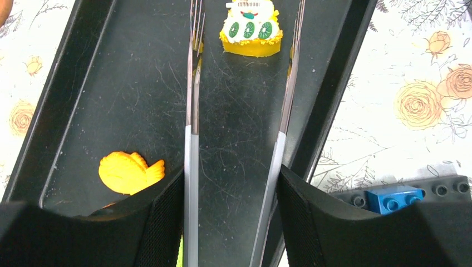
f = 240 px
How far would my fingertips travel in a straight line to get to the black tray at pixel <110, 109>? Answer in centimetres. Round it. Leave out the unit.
15
